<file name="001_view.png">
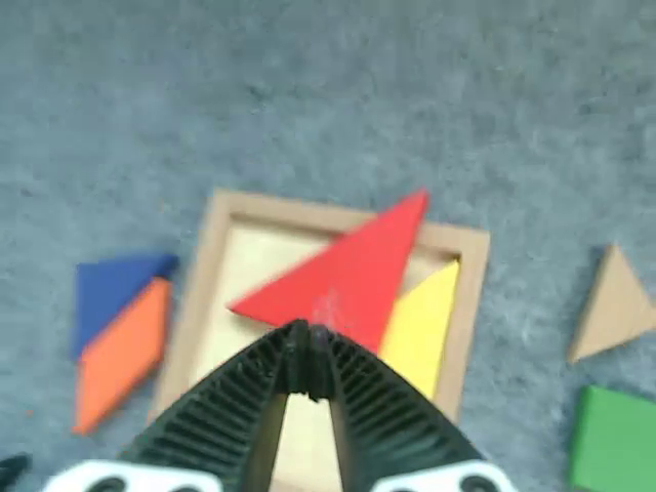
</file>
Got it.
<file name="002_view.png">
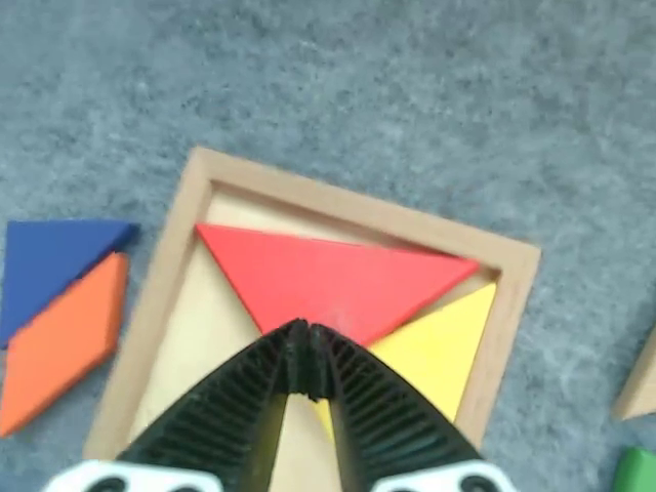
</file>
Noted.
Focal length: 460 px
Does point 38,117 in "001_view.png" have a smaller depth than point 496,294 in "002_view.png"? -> Nope.
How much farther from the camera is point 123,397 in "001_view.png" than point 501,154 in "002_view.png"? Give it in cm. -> 4.5
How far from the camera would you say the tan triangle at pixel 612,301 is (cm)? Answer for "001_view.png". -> 16.8
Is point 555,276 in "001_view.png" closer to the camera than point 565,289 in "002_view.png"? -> Nope.
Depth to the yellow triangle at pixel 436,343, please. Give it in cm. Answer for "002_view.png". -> 14.3
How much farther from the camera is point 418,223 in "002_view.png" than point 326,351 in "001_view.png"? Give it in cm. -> 3.7
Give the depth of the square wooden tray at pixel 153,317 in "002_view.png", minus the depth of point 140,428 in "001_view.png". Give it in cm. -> -4.5
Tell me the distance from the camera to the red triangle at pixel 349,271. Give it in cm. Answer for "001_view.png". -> 17.9
